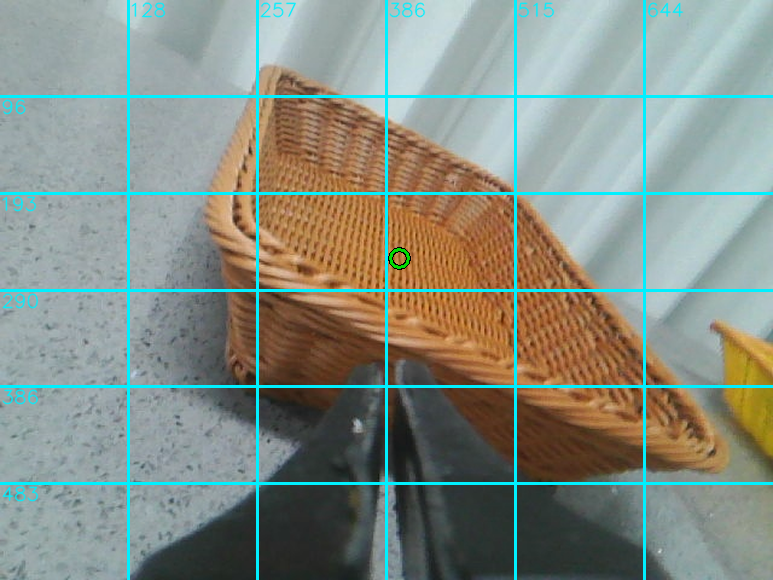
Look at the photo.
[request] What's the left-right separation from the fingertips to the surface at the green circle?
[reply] 1.2 centimetres right, roughly.
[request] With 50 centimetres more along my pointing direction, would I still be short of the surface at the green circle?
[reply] No
